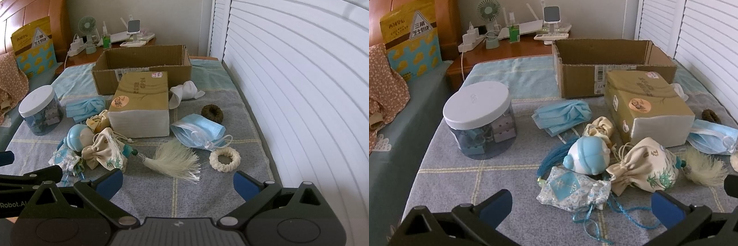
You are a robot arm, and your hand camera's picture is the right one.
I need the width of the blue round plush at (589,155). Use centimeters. Around 5 centimeters across.
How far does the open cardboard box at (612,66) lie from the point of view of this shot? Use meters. That's 0.34 meters.
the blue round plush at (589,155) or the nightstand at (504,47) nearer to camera Pretty sure it's the blue round plush.
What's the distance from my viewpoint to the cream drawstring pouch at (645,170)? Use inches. About 9 inches.
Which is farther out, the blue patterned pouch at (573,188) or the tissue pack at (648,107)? The tissue pack, it's more distant.
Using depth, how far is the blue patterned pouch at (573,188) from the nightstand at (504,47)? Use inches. They're about 29 inches apart.
